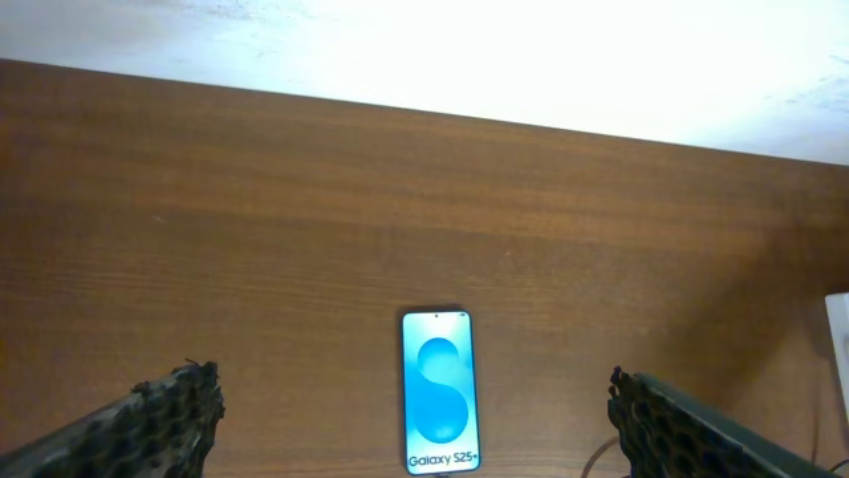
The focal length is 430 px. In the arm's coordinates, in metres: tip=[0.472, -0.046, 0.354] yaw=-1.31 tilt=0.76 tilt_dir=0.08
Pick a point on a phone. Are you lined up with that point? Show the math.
Phone: at (441, 396)
Going straight down, the gripper lands at: (363, 373)
Error right in the picture ~ 0.079 m
Error up in the picture ~ -0.022 m
Picture right, in the arm's axes = (cos(yaw), sin(yaw)) = (cos(-1.31), sin(-1.31)) = (0.258, -0.966)
Picture up, in the arm's axes = (-sin(yaw), cos(yaw)) = (0.966, 0.258)
Move = error right * picture right + error up * picture up = 0.079 * (0.258, -0.966) + (-0.022) * (0.966, 0.258) = (-0.001, -0.082) m
New position = tip + move = (0.472, -0.046) + (-0.001, -0.082) = (0.471, -0.128) m
Distance to move = sqrt((-0.001)**2 + (-0.082)**2) = 0.082 m
Lined up (within 0.02 m)? 0.082 >= 0.02, so no
